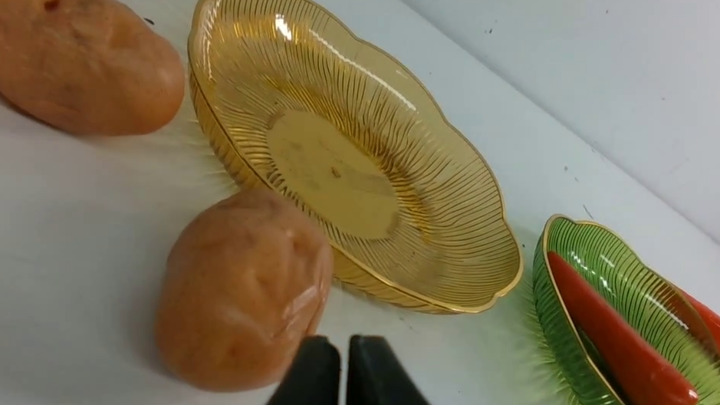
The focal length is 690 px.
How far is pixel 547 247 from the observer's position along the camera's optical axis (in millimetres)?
527

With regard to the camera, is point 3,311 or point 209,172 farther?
point 209,172

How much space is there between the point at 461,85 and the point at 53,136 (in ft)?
1.683

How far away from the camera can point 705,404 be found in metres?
0.575

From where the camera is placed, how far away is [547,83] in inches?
34.28

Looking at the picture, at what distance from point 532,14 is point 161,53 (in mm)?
599

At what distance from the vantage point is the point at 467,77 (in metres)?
0.771

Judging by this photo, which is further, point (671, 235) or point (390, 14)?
point (671, 235)

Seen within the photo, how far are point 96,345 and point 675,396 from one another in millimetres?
392

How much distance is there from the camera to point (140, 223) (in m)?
0.302

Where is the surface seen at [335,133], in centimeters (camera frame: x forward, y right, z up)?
(46.6, -1.7, 4.6)

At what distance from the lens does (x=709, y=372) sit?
59.0 cm

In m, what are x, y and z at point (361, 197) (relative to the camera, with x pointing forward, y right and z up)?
(0.442, 0.001, 0.003)

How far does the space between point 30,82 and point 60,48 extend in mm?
20

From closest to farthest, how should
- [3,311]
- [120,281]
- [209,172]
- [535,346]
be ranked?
[3,311] < [120,281] < [209,172] < [535,346]

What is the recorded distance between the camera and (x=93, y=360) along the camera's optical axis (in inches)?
9.65

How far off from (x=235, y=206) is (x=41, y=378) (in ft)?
0.300

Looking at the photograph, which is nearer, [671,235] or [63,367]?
[63,367]

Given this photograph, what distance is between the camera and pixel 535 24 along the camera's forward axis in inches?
32.03

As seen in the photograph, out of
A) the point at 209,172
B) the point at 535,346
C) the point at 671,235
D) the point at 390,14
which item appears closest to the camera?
the point at 209,172

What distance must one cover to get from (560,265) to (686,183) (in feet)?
1.785

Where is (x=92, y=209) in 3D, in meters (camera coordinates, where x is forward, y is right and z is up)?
(0.289, -0.113, -0.003)

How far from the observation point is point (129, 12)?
0.293 meters
